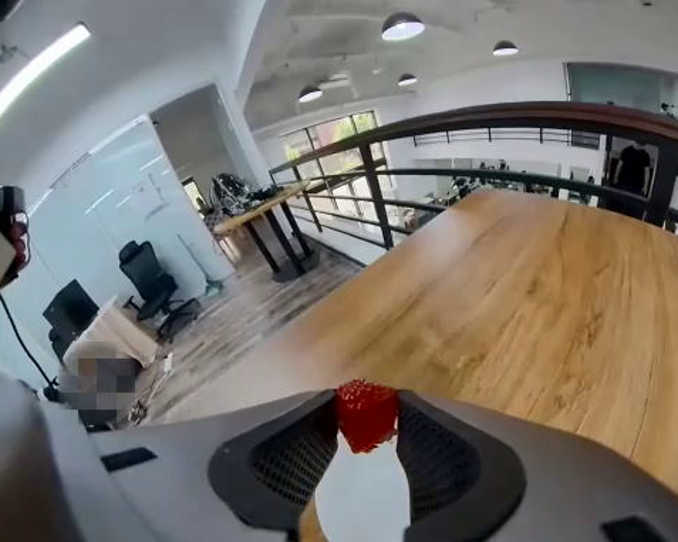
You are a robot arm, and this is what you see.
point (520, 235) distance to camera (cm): 33.3
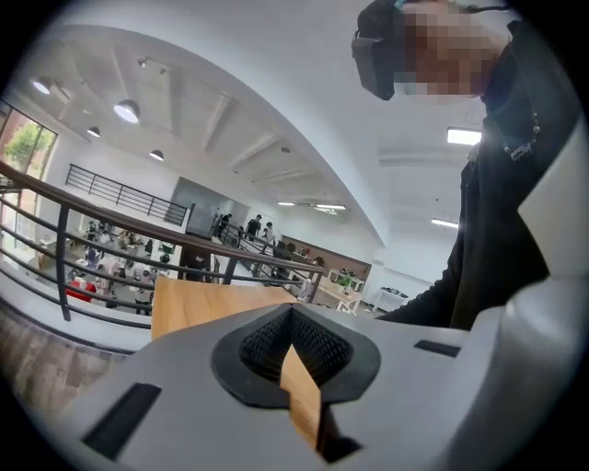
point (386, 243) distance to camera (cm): 383.9
